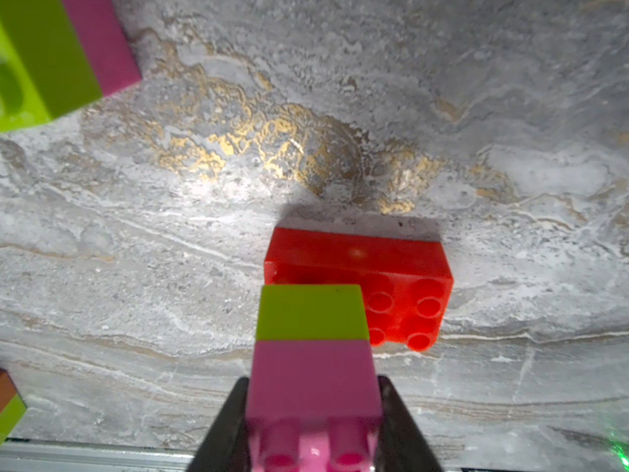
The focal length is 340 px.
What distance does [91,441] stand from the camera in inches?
9.56

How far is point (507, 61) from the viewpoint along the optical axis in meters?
0.091

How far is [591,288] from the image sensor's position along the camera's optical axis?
132 millimetres

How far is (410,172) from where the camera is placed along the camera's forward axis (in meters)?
0.112

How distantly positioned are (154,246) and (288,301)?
0.232 ft

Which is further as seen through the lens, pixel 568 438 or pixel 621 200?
pixel 568 438

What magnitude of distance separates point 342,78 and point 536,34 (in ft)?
0.175

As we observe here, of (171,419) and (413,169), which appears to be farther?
(171,419)

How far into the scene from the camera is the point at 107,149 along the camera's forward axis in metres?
0.119

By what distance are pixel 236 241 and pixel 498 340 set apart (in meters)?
0.120

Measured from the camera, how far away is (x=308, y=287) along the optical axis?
0.353ft

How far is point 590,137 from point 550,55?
0.094 ft

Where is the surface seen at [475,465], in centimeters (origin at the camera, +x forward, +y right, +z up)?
(21.1, 9.4, -12.5)

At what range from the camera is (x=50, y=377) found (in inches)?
8.05

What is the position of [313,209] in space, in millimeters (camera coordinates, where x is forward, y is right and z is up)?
(124, 0, 10)

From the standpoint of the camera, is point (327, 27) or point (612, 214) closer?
point (327, 27)

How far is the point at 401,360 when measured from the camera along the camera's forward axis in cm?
16.6
